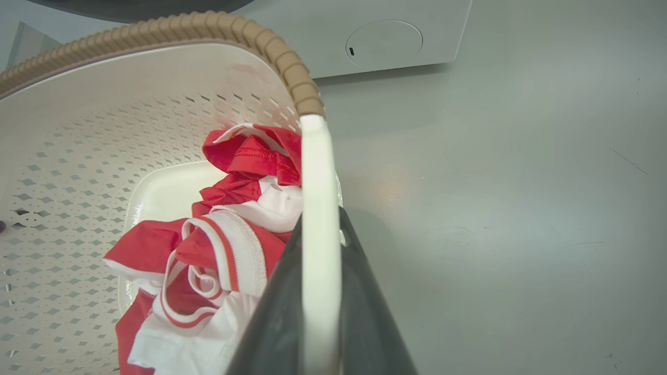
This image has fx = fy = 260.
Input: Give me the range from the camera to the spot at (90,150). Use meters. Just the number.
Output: 0.217
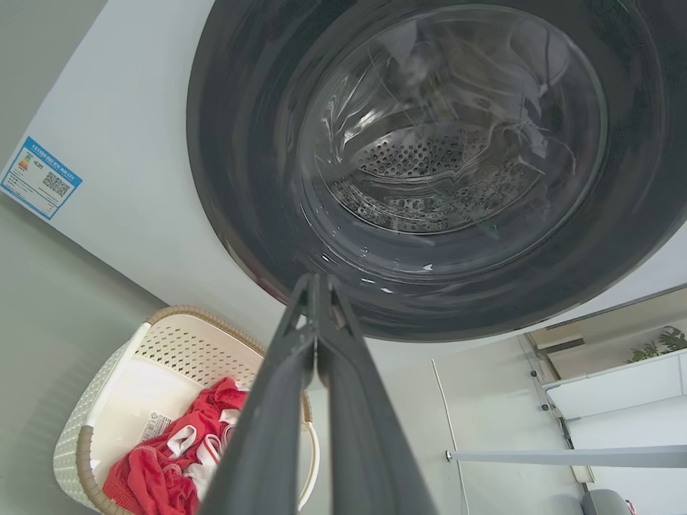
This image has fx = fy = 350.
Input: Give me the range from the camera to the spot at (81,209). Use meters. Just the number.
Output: 0.401
